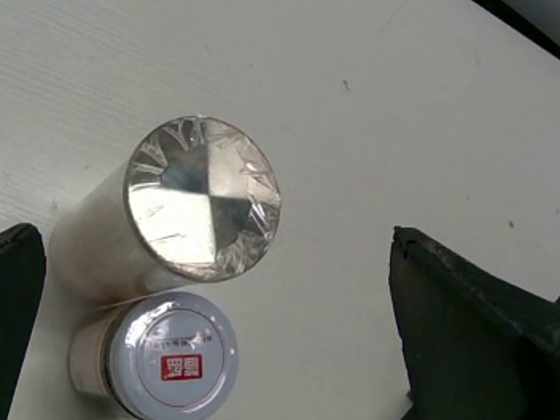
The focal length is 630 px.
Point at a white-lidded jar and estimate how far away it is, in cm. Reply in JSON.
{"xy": [158, 353], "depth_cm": 28.5}
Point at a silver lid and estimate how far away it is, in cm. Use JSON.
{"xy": [201, 183], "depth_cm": 25.3}
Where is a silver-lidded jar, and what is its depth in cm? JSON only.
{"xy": [186, 212], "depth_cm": 24.7}
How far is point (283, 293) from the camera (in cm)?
43.5
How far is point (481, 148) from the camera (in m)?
0.574
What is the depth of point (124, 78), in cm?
42.1
